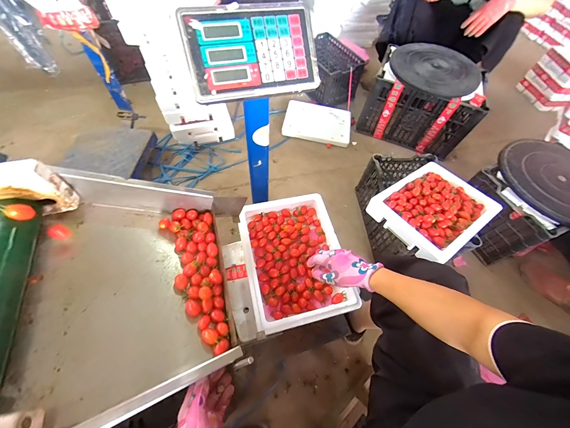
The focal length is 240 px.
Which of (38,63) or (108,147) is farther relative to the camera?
(38,63)

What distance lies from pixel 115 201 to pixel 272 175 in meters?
0.69

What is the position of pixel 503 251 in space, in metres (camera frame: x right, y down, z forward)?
(0.796, 0.138, 0.875)

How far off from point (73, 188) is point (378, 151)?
1.17m

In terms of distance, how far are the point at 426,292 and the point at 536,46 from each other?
2.45 meters

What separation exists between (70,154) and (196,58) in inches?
36.03

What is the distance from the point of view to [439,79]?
0.99m

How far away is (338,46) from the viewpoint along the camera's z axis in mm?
1305

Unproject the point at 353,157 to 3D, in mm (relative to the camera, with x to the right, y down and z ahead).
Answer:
(341, -283, 1196)

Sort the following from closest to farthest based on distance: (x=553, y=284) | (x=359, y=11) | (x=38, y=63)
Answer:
(x=553, y=284), (x=38, y=63), (x=359, y=11)

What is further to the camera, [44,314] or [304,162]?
[304,162]

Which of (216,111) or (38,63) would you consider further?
(38,63)

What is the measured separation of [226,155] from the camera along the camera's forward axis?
44.76 inches

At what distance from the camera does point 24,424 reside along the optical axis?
272 millimetres

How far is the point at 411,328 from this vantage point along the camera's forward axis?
476 millimetres

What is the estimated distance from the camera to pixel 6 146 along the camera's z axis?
1.05m

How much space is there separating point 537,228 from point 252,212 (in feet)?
2.91

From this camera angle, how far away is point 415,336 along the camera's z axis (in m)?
0.47

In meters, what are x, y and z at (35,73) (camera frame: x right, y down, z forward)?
(-1.377, -0.775, 1.326)

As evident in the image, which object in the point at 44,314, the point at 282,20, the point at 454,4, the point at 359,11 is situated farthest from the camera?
the point at 359,11

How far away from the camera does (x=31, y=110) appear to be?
113.3 centimetres

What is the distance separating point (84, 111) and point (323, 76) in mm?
1192

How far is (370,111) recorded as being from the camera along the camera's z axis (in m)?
1.17
